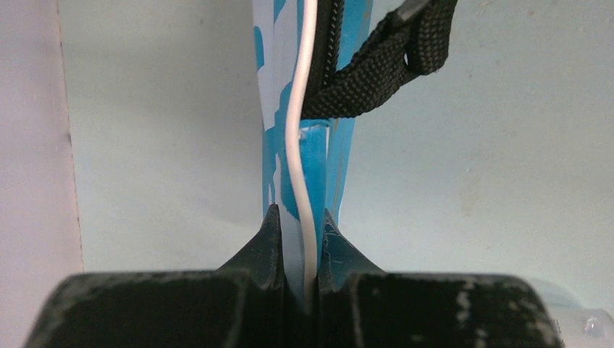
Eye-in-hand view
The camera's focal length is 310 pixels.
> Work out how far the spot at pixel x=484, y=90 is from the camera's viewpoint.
23.7 cm
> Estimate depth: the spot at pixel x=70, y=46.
42.4 cm
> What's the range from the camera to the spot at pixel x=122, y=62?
38.9 cm
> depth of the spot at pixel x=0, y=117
40.8 cm
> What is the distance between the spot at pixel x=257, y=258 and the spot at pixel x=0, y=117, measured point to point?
51.8 cm
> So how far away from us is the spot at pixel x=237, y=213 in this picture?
36.0 cm
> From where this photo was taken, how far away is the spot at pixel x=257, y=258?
8.4 cm
